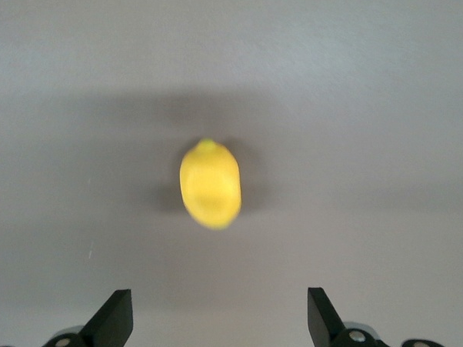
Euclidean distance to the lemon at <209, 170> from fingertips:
0.140 meters
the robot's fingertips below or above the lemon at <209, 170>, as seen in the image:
below
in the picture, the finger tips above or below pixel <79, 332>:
above
